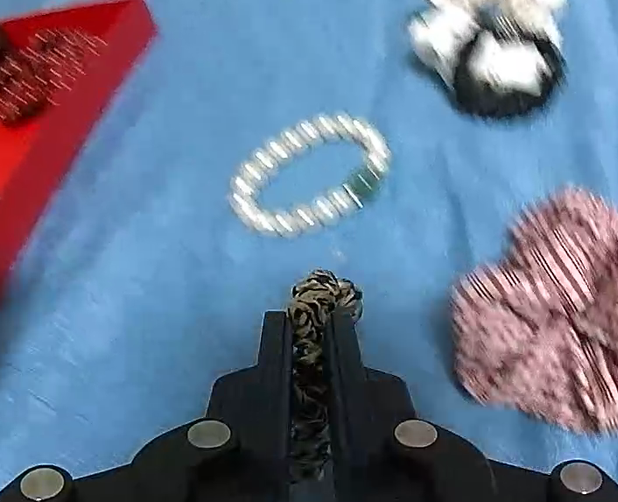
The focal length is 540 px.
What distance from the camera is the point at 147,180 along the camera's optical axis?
0.266 metres

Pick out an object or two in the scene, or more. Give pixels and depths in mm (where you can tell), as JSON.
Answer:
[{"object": "plaid scrunchie", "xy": [580, 311], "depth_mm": 152}, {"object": "pearl bracelet", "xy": [309, 175]}, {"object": "leopard-print hair band", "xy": [311, 355]}]

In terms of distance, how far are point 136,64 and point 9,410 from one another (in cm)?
24.1

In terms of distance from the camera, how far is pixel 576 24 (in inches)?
10.62

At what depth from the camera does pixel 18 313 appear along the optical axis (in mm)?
232

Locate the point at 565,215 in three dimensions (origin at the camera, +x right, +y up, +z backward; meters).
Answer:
(0.090, 0.010, -0.173)

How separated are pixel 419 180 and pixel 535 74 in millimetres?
77

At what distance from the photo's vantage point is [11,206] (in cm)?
24.6

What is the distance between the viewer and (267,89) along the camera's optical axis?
0.291 meters

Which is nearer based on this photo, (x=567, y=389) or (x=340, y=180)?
(x=567, y=389)

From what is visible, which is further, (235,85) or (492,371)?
(235,85)

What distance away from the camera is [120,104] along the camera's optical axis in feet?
1.032

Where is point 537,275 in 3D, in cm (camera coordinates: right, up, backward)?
(7.4, -0.9, -16.3)

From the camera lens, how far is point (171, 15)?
0.371 m

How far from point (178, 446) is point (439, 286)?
0.142 meters

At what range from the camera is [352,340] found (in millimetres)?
113

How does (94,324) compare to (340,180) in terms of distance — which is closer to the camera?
(94,324)
